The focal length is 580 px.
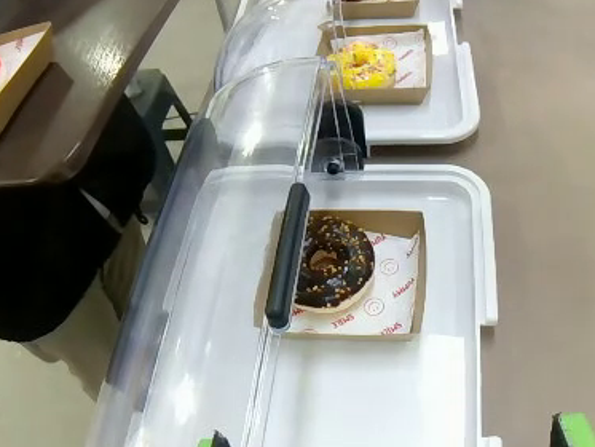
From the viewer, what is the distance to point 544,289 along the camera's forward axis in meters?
0.493

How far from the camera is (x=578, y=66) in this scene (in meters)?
0.682

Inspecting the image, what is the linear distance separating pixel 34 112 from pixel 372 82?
39.9cm

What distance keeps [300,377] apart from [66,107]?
0.283 metres

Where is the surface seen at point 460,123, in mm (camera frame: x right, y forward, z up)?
(177, 612, 111)

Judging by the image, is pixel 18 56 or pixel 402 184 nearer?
pixel 18 56

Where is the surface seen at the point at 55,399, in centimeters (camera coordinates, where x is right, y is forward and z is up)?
(-69.8, 149.6, -48.7)

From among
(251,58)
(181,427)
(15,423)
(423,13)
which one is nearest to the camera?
(181,427)

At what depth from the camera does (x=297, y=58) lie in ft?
1.581

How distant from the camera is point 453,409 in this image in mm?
429

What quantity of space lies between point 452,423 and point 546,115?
394 mm

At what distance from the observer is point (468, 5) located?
0.797 m

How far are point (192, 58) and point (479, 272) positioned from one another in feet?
6.940

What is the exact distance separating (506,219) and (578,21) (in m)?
0.410

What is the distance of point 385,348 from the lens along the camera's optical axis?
47.4 cm

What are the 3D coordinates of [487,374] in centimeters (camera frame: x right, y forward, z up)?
(15.8, 45.2, -12.5)

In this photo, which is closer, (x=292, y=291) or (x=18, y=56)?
(x=292, y=291)

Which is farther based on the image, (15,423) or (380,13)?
(15,423)

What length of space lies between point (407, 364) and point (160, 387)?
0.212 m

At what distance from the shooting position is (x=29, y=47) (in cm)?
40.8

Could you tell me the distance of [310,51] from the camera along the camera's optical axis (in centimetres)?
51.4

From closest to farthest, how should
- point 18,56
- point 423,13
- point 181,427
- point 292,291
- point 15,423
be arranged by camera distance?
point 292,291
point 18,56
point 181,427
point 423,13
point 15,423

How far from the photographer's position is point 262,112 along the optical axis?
1.470ft
